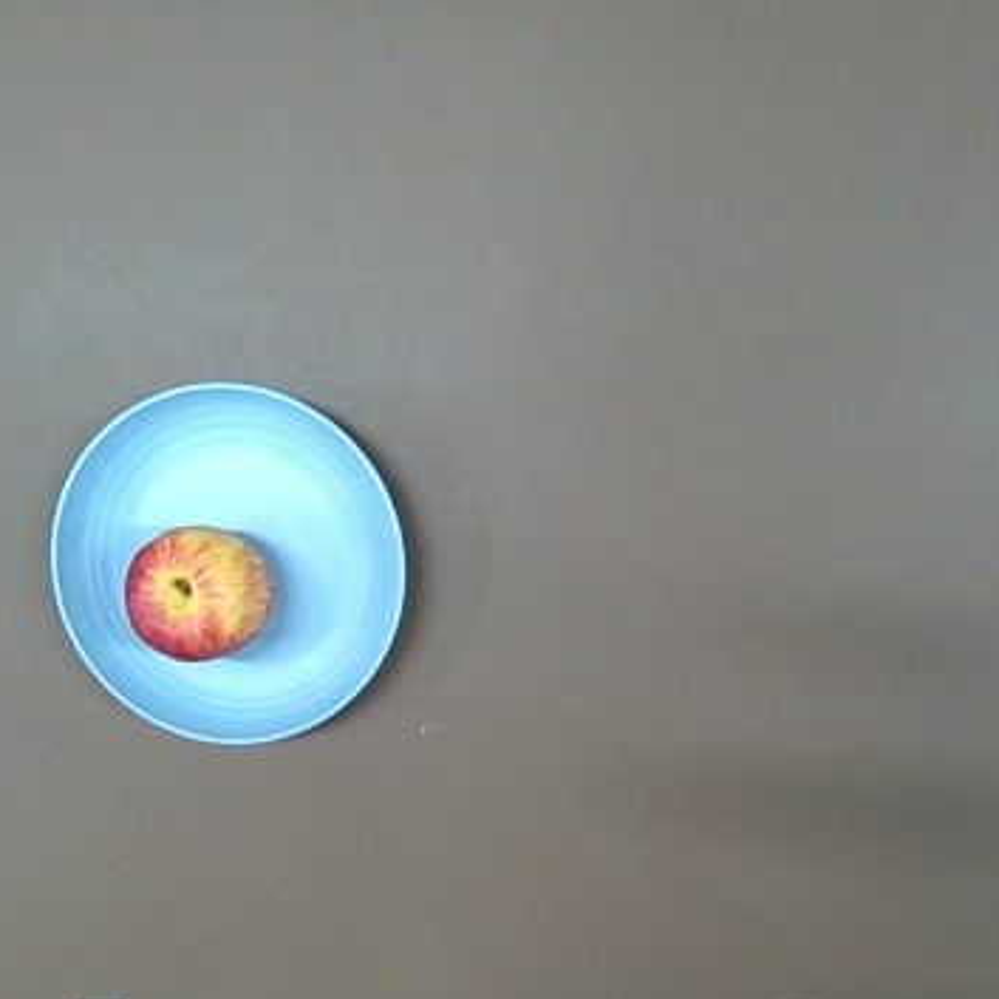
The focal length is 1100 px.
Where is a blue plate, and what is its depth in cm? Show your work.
Pixel: (222, 454)
Opposite edges: (229, 383), (229, 742)
Size in pixels = 742 - 383 = 359 px
Physical size ~ 19.9 cm
Depth = focal length * physical size / size in pixels = 1100 * 19.9 / 359 = 61.0 cm
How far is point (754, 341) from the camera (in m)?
0.588
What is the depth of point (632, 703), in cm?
62.8
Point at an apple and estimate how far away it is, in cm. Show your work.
Pixel: (196, 581)
Opposite edges: (125, 594), (273, 594)
Size in pixels = 273 - 125 = 148 px
Physical size ~ 7.5 cm
Depth = focal length * physical size / size in pixels = 1100 * 7.5 / 148 = 55.7 cm
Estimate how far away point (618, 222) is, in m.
0.581
